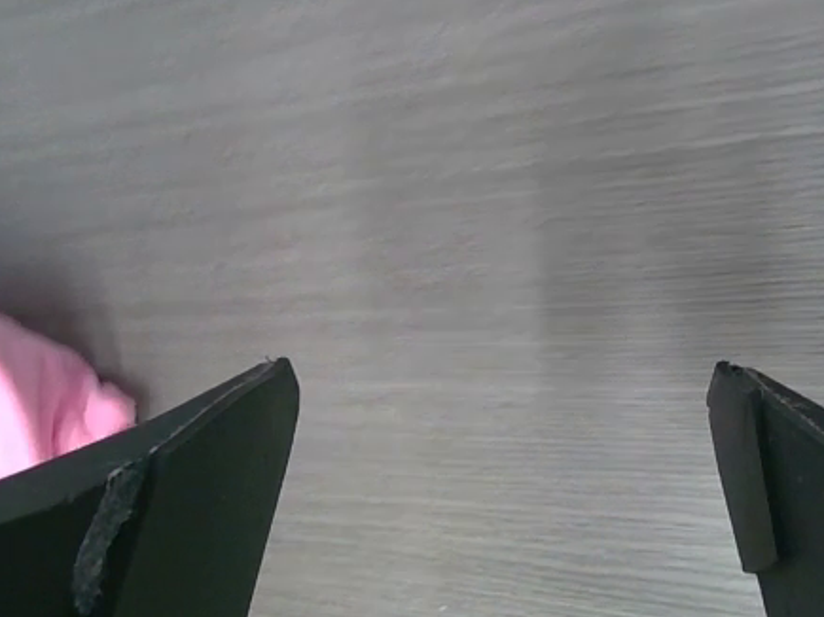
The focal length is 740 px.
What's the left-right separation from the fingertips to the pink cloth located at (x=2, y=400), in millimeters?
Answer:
left by 209 millimeters
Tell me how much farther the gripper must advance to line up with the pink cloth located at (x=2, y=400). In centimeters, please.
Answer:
about 7.7 centimeters
